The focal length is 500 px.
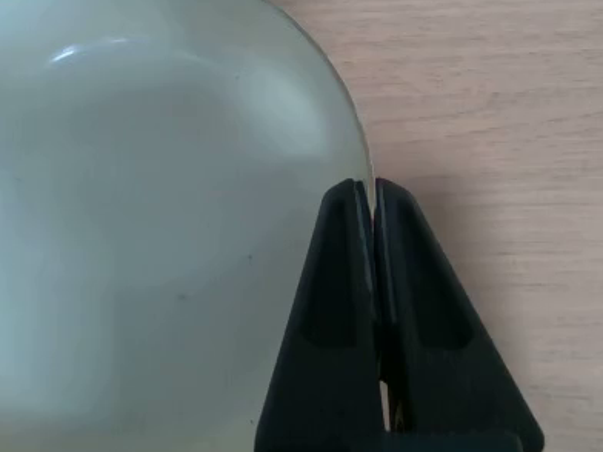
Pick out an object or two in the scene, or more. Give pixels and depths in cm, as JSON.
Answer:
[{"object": "plate", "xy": [85, 209], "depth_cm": 16.3}]

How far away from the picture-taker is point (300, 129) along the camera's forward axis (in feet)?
0.485

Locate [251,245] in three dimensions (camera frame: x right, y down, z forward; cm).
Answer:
(-1.5, 0.6, 15.4)

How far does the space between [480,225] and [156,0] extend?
118mm

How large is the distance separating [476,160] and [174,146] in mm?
96

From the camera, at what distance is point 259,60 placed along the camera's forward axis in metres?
0.149

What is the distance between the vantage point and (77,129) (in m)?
0.162

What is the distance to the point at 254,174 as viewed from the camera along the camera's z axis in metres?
0.153

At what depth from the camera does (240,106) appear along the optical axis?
15.3 cm

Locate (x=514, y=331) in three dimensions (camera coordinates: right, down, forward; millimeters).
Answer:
(62, 31, 145)

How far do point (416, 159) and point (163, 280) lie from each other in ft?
0.290

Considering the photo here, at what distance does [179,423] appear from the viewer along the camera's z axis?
0.151 meters

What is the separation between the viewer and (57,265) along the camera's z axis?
163mm

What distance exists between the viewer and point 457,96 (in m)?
0.165
